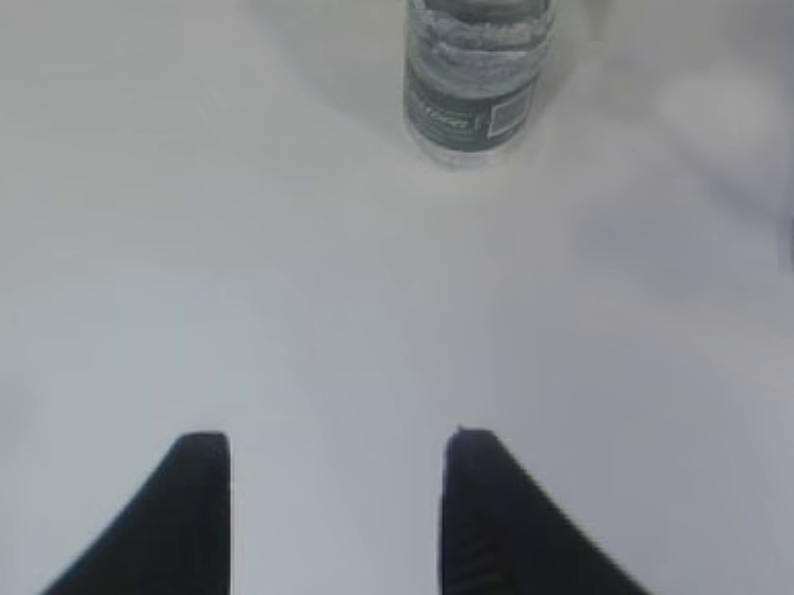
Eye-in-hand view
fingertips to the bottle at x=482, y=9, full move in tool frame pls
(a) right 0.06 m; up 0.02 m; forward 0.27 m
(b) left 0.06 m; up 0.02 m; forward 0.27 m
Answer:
(a)
